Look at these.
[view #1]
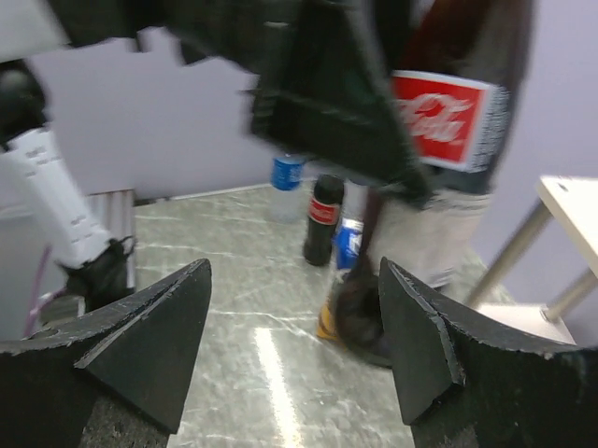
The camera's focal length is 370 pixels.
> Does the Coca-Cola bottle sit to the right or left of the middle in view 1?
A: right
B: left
A
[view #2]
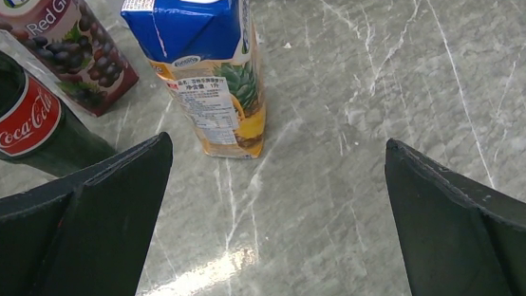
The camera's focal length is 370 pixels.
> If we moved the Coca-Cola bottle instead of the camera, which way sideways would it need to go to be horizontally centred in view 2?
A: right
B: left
A
